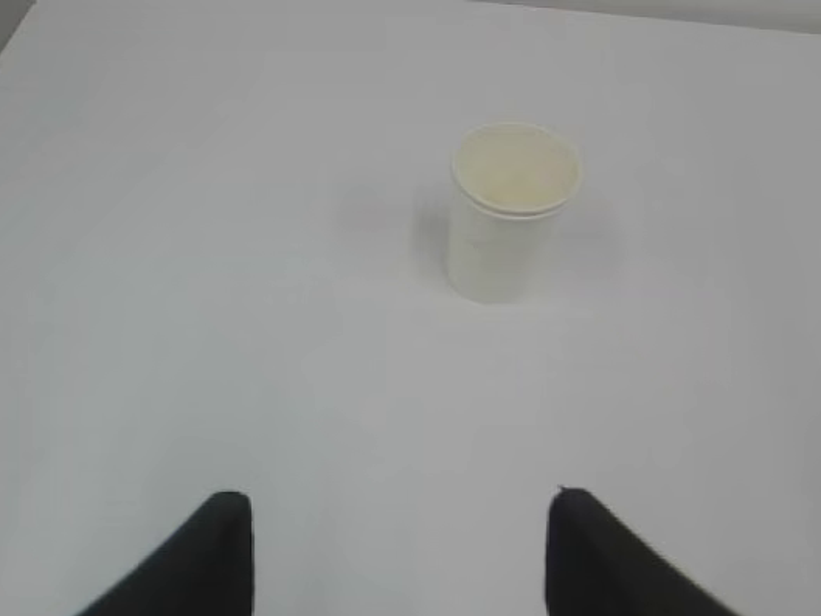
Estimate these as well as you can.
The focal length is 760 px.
### Would you mind estimating how wide the paper cup at (516, 171) is?
(1) 90 mm
(2) 58 mm
(3) 38 mm
2

### Sanity check: how long is the paper cup at (516, 171) really?
(1) 68 mm
(2) 103 mm
(3) 45 mm
2

